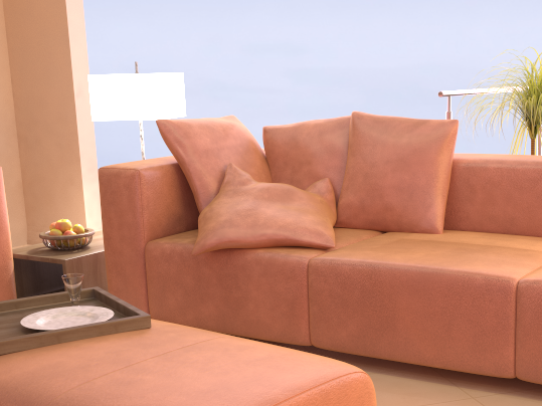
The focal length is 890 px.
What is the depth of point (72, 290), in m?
2.539
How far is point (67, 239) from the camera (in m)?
3.905
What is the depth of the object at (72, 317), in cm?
239.2
